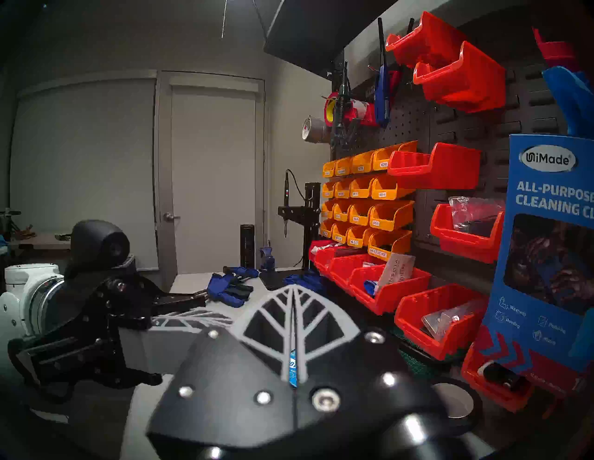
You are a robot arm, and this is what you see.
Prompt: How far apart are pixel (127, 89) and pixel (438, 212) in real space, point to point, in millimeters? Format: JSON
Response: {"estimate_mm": 2803}

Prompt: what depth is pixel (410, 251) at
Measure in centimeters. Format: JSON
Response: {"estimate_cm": 58.1}

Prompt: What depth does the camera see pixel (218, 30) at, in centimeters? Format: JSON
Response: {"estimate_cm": 205.8}

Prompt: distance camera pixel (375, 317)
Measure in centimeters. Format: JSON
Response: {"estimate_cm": 58.5}

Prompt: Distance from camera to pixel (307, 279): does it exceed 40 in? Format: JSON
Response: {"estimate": false}

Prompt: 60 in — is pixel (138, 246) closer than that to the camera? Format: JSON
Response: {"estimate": false}

